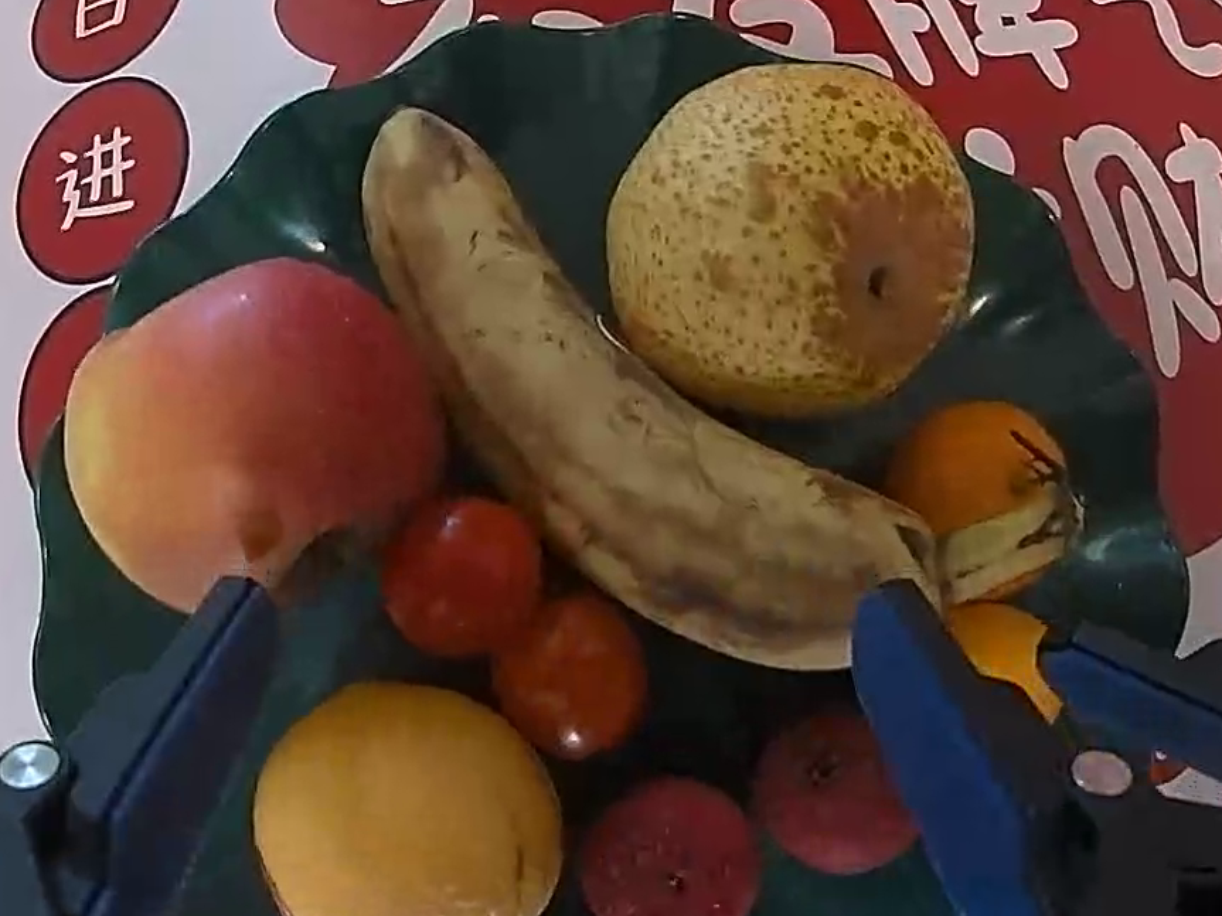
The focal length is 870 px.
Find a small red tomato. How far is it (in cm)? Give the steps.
Location: (462, 576)
Opposite edges: (381, 576), (541, 576)
Size in pixels = 541 - 381 = 160 px
Actual size: about 2.7 cm
Depth = focal length * actual size / size in pixels = 870 * 2.7 / 160 = 14.7 cm
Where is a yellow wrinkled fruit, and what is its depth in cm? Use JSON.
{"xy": [407, 819], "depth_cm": 11.6}
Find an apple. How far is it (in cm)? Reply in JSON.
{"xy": [258, 416], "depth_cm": 12.6}
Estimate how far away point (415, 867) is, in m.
0.114
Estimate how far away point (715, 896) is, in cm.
13.0
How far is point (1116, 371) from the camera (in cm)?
16.4
